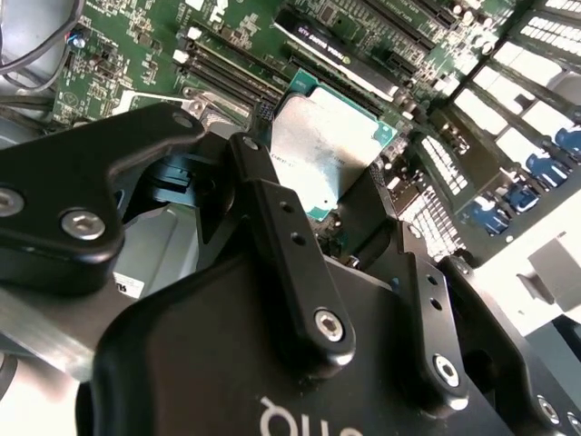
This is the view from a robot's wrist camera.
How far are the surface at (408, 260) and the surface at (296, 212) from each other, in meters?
about 0.039 meters
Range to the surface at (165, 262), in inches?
about 12.6 inches
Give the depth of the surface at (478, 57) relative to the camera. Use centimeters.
about 28.1 centimeters
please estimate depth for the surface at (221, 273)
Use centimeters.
about 7.4 centimeters
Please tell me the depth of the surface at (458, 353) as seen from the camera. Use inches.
about 3.2 inches
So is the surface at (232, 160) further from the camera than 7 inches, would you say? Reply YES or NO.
NO
